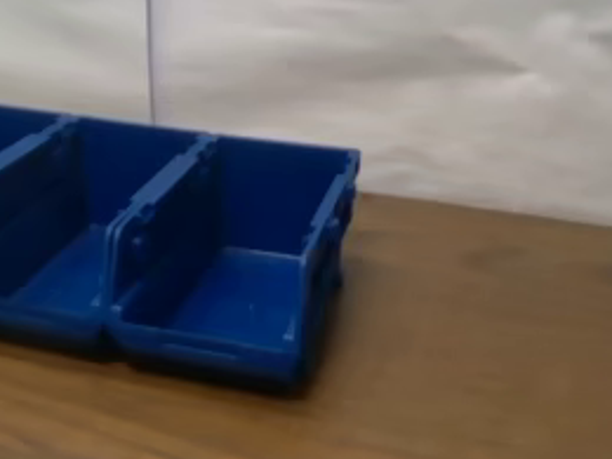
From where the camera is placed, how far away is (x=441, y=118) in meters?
0.572

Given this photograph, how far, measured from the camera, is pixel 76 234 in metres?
0.516

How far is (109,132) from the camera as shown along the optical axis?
51.1cm

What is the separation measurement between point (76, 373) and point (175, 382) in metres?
0.052

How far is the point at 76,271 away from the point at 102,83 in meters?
0.207

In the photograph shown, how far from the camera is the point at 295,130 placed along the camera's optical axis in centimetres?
60.5

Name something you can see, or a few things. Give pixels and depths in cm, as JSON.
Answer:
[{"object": "white sheet", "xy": [594, 50], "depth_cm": 55.9}]

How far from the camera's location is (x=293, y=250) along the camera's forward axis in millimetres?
512

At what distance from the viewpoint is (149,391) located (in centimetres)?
38.6

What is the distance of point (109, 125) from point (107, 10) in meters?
0.134

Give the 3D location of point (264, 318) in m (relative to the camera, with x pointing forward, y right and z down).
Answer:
(0.446, -0.024, 0.052)

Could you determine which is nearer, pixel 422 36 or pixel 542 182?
pixel 422 36

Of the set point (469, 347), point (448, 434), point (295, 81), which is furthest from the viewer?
point (295, 81)

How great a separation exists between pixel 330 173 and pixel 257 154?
49 mm

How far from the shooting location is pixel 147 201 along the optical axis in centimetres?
39.3

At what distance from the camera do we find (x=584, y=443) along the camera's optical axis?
1.226 ft

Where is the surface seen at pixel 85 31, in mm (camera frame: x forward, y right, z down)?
(608, -173, -155)

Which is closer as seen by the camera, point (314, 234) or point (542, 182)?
point (314, 234)
